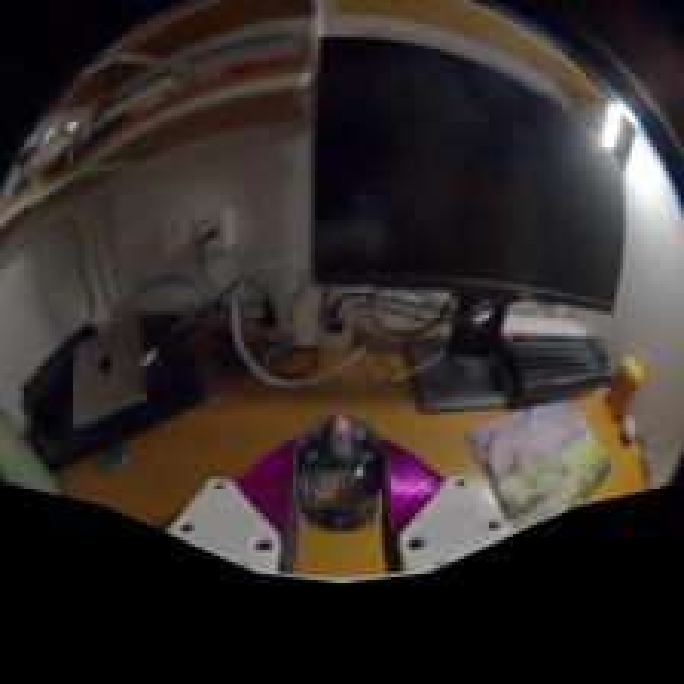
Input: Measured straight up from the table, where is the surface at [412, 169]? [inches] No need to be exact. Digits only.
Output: 12
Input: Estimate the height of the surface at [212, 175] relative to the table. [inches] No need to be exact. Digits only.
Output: 13
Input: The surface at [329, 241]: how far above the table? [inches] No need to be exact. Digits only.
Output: 9
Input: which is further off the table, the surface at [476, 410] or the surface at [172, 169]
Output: surface at [172, 169]
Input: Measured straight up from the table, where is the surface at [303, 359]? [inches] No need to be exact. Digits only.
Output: 0
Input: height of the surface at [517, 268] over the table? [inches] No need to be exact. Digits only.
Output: 9
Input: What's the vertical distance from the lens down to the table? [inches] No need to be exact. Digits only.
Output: 12
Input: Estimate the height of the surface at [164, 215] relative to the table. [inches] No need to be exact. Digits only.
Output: 11
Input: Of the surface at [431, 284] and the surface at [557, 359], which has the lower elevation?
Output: surface at [557, 359]
